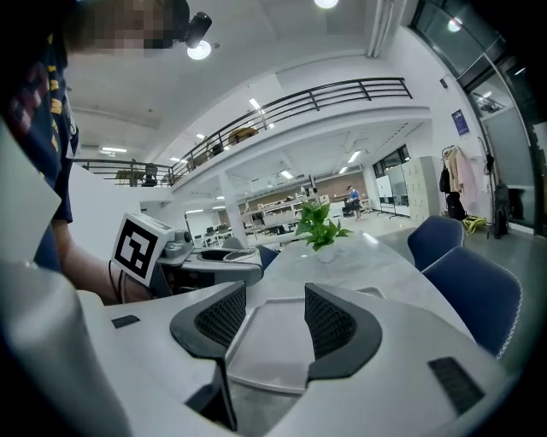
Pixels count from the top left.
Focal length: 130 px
The distance between the lens and the surface at (237, 280) is 14 cm.
Looking at the surface at (290, 276) and the surface at (255, 267), what sits nearer the lens is the surface at (255, 267).
The scene depth at the surface at (367, 185) is 505 cm.
Of the surface at (291, 168) and the surface at (245, 125), the camera is farther from the surface at (291, 168).
The z-distance from the camera to the surface at (274, 106) is 256 cm.
Measured point to point, the surface at (237, 280) and the surface at (290, 276) are 50 cm apart.
The estimated distance from the surface at (367, 185) to the surface at (274, 106) is 503 cm.
